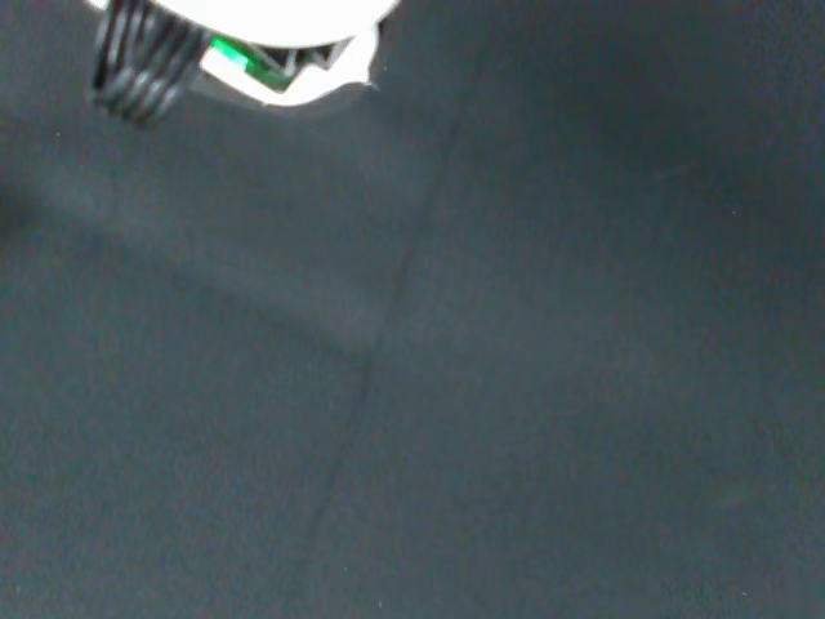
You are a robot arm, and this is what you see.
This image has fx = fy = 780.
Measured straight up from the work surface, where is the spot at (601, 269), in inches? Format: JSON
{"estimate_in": 0.0}
